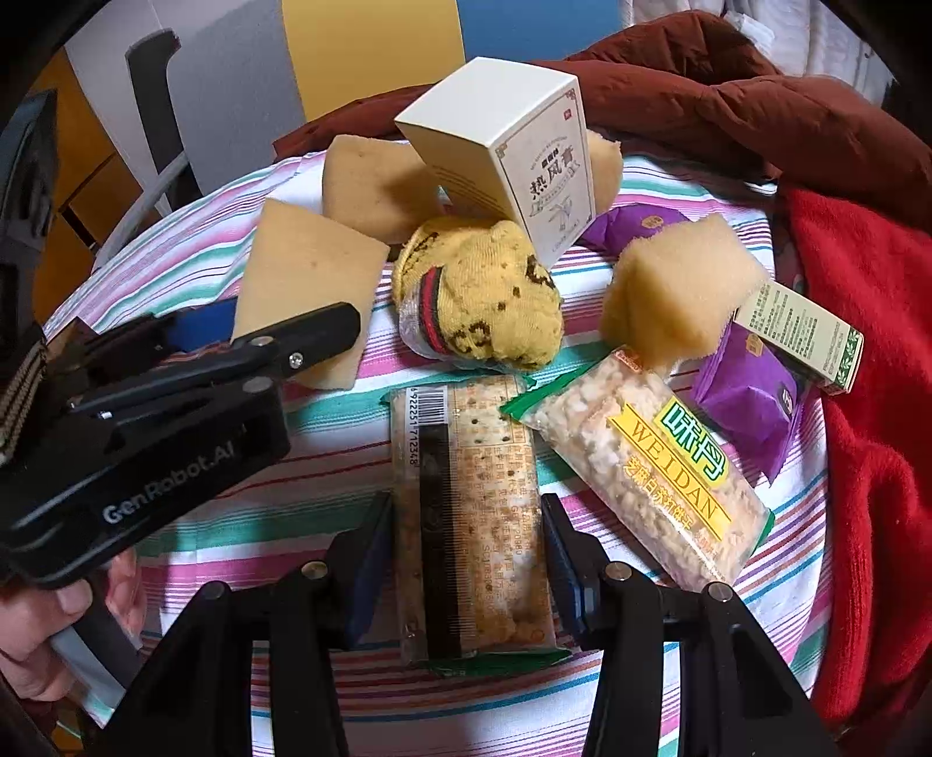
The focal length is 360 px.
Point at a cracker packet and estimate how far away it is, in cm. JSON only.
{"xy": [470, 566], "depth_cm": 10.0}
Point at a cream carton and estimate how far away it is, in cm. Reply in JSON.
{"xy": [500, 130], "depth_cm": 8.7}
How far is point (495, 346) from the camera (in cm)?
11.7
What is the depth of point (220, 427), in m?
0.061
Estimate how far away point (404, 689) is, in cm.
9.8
